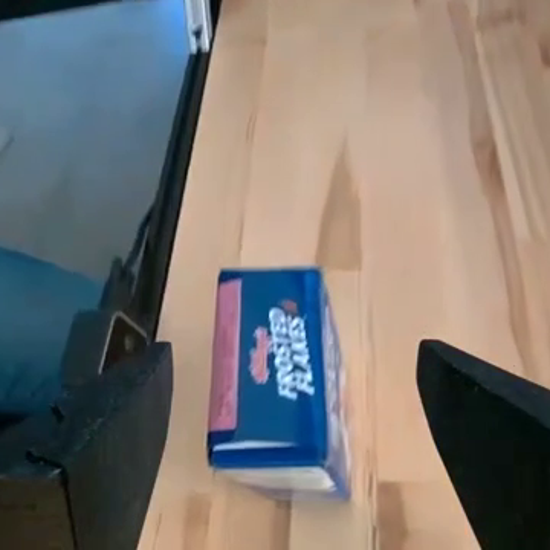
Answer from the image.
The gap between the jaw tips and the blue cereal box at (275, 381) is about 5.7 centimetres.
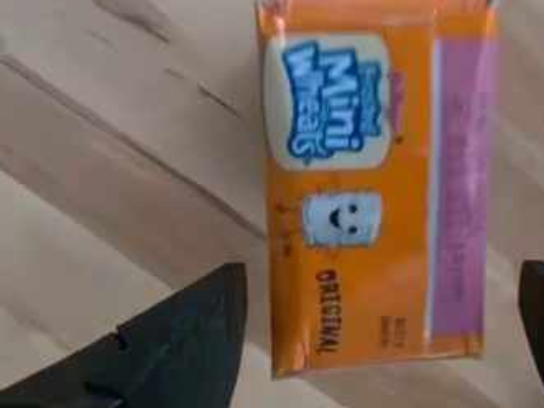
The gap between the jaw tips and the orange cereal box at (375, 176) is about 2.7 centimetres.
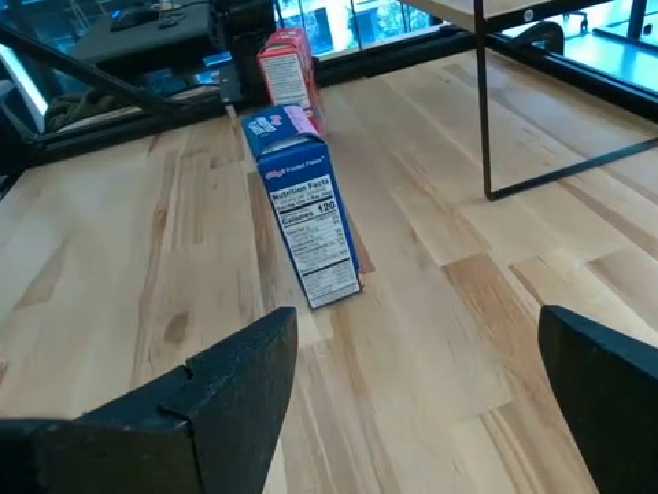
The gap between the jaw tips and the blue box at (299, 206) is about 17.5 centimetres.
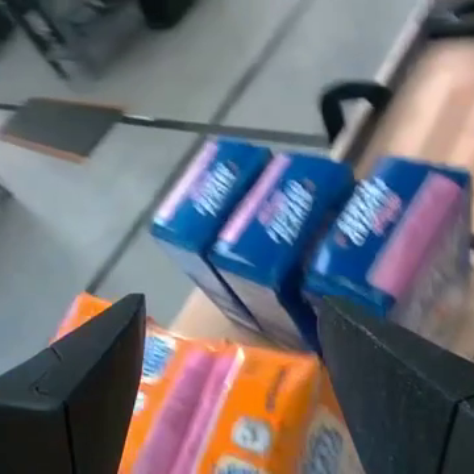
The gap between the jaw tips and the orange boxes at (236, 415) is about 6.0 centimetres.
